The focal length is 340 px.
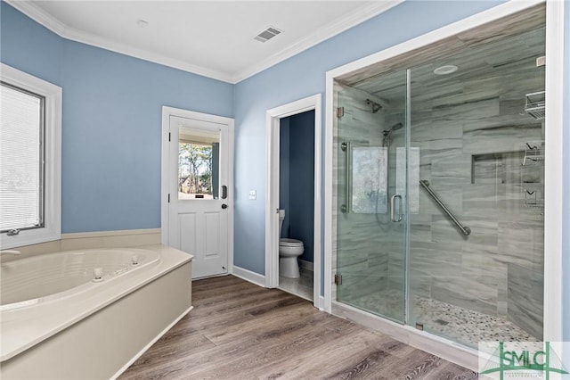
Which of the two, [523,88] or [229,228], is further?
[229,228]

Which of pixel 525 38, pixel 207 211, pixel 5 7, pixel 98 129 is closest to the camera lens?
pixel 525 38

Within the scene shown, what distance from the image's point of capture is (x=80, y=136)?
3.29m

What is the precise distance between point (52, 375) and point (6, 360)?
29 cm

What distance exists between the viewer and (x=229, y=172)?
4363 millimetres

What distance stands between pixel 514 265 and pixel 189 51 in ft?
12.4

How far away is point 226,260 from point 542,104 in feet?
11.8

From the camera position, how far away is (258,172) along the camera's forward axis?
13.1 ft

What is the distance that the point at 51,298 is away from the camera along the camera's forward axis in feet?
5.82

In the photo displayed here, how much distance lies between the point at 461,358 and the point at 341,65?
7.95 ft

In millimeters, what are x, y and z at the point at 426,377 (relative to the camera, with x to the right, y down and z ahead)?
(836, 1110, 1985)

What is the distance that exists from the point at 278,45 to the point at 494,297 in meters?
3.18

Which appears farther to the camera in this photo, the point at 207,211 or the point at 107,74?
the point at 207,211

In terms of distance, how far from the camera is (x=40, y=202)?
3.05 metres

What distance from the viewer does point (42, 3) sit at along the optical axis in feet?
8.93

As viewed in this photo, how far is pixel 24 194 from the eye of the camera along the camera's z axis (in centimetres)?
290

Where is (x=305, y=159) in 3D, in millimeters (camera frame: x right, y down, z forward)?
(285, -437, 4766)

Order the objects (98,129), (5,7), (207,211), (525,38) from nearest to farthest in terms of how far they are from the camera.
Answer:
(525,38) < (5,7) < (98,129) < (207,211)

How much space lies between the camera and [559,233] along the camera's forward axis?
5.78 feet

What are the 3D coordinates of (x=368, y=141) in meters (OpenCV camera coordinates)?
(0.77, -0.45, 3.11)

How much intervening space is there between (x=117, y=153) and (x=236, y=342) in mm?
2313

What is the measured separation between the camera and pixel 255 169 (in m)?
4.06
